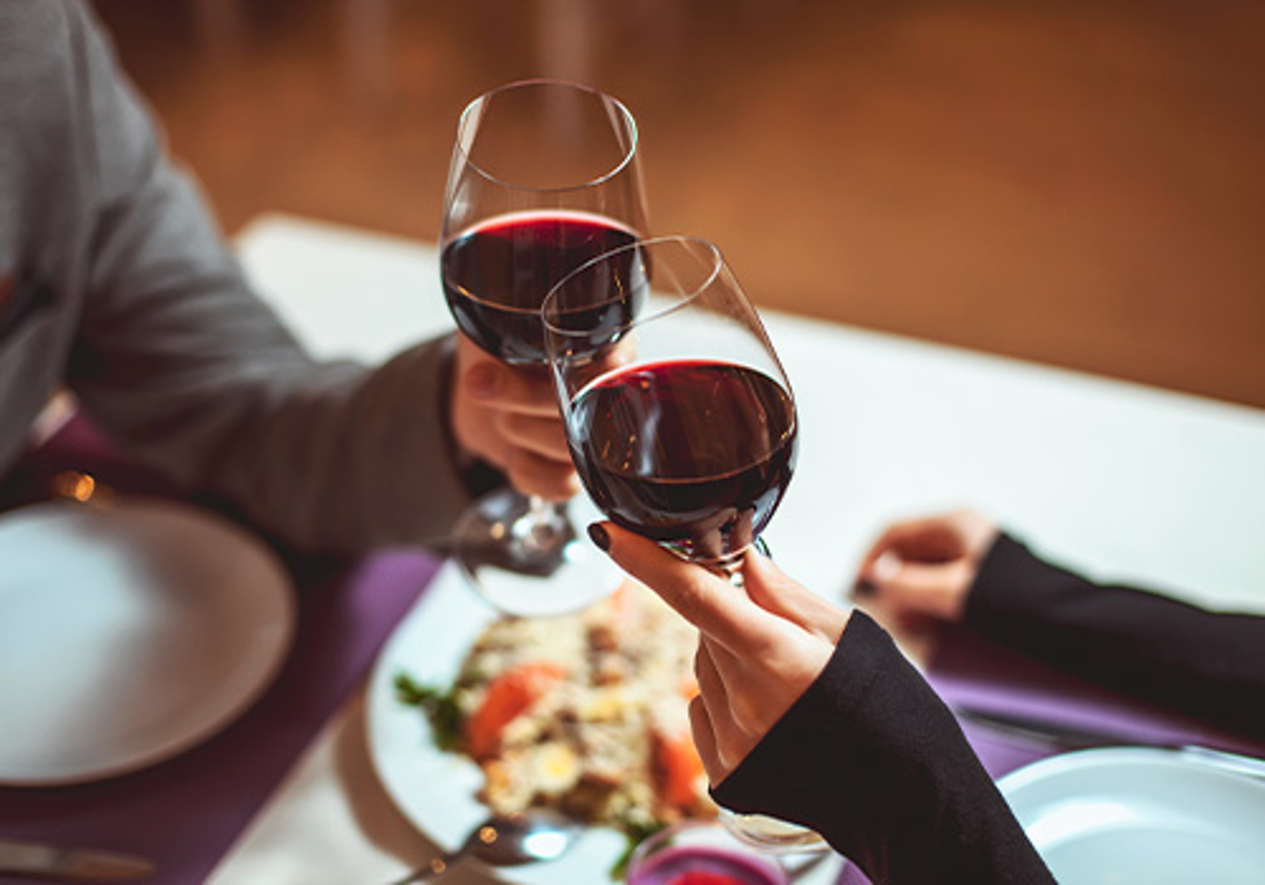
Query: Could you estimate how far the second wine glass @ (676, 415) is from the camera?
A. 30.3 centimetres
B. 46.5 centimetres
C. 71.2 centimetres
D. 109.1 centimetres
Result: C.
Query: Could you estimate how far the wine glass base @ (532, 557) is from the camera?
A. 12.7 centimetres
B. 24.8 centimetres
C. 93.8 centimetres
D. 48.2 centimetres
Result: C.
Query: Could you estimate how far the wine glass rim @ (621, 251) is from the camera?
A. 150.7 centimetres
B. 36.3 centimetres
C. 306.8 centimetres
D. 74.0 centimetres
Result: D.
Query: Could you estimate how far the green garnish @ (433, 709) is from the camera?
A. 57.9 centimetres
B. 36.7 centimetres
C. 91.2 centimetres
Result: C.
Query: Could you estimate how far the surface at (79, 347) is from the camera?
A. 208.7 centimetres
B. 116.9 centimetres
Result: B.
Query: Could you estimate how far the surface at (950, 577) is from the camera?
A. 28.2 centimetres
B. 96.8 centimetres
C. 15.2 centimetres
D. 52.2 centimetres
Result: B.
